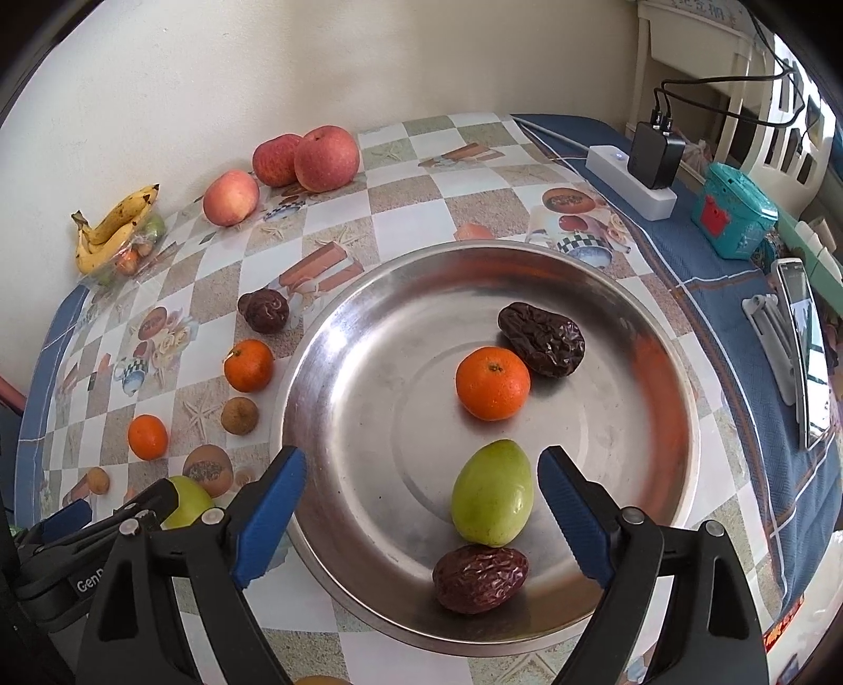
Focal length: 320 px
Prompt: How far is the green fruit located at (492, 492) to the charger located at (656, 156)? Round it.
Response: approx. 0.32 metres

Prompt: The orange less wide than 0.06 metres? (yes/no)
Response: yes

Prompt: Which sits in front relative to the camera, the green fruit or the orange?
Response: the green fruit

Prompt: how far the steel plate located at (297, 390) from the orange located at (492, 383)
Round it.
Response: approx. 0.10 metres

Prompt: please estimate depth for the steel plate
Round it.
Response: approx. 0.17 metres

